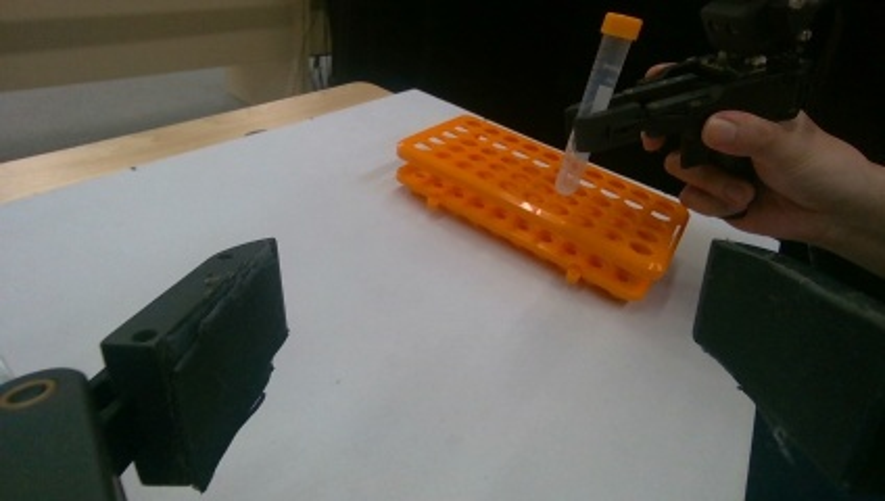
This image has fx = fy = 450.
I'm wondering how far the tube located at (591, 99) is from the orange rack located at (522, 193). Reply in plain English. Roughly 10.4 centimetres in a straight line.
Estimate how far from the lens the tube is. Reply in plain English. 28.2 centimetres, roughly.
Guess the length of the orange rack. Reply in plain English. Around 23.9 centimetres long.
